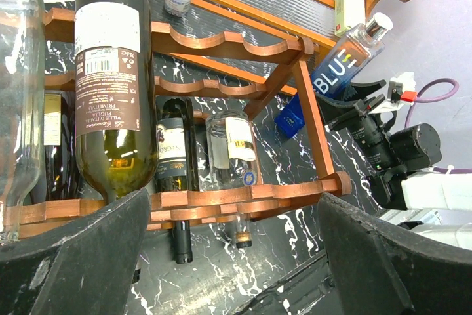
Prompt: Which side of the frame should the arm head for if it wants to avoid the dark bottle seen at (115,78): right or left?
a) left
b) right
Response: b) right

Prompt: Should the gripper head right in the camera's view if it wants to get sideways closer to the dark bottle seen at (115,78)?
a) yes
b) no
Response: b) no

